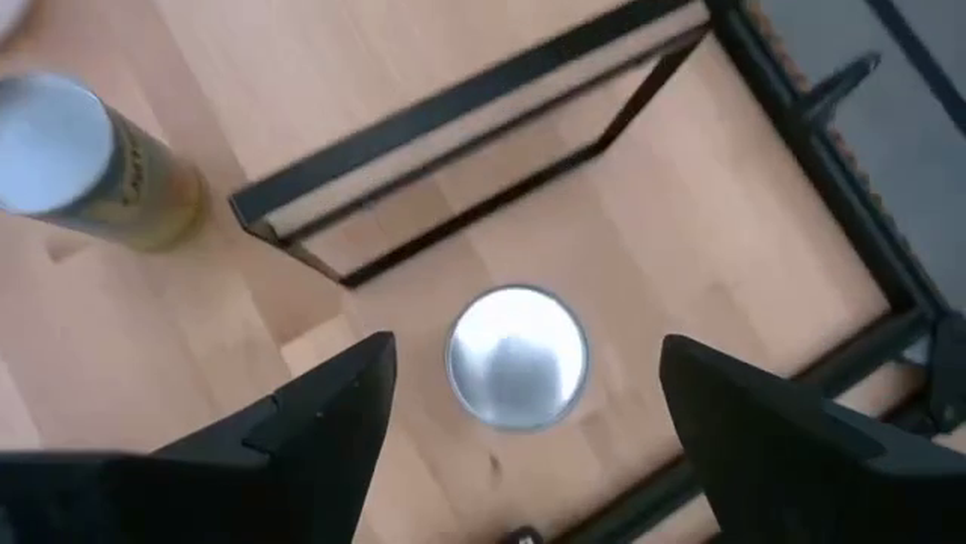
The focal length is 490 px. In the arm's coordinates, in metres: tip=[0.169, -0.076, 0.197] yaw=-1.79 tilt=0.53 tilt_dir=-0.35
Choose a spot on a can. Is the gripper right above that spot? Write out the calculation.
Can: pixel (95, 179)
Where the gripper would land: (489, 352)
Gap right in the image ≈ -0.177 m
Gap up in the image ≈ 0.075 m
Image right, in the arm's axes = (cos(yaw), sin(yaw)) = (cos(-1.79), sin(-1.79)) = (-0.217, -0.976)
Image up, in the arm's axes = (-sin(yaw), cos(yaw)) = (0.976, -0.217)
Move = gap right × image right + gap up × image up = -0.177 × (-0.217, -0.976) + 0.075 × (0.976, -0.217) = (0.112, 0.156) m
Target = tip + move = (0.169, -0.076) + (0.112, 0.156) = (0.281, 0.080) m
Length of the move = √(0.112² + 0.156²) = 0.192 m
Lined up (within 0.02 m)? 0.192 ≥ 0.02, so no
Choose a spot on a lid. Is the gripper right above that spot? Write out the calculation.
Lid: pixel (55, 121)
Where the gripper would land: (489, 352)
Gap right in the image ≈ -0.194 m
Gap up in the image ≈ 0.100 m
Image right, in the arm's axes = (cos(yaw), sin(yaw)) = (cos(-1.79), sin(-1.79)) = (-0.217, -0.976)
Image up, in the arm's axes = (-sin(yaw), cos(yaw)) = (0.976, -0.217)
Move = gap right × image right + gap up × image up = -0.194 × (-0.217, -0.976) + 0.100 × (0.976, -0.217) = (0.140, 0.168) m
Target = tip + move = (0.169, -0.076) + (0.140, 0.168) = (0.309, 0.092) m
Length of the move = √(0.140² + 0.168²) = 0.219 m
Lined up (within 0.02 m)? 0.219 ≥ 0.02, so no
